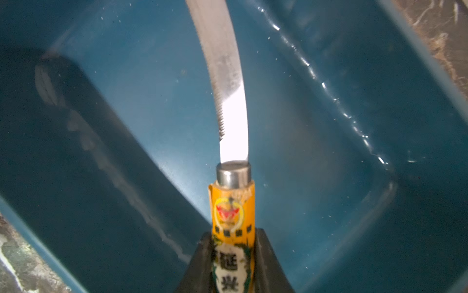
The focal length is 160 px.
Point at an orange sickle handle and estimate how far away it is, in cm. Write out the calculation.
Pixel: (231, 203)
Opposite edges: (212, 238), (254, 236)
Size in the image = sqrt((254 - 212)^2 + (238 - 236)^2) = 42 px
Physical size: about 1.9 cm
Depth = focal length * physical size / size in the image = 160 * 1.9 / 42 = 7.2 cm
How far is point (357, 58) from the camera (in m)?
0.12
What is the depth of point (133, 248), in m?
0.14
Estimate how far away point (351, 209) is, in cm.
16.5
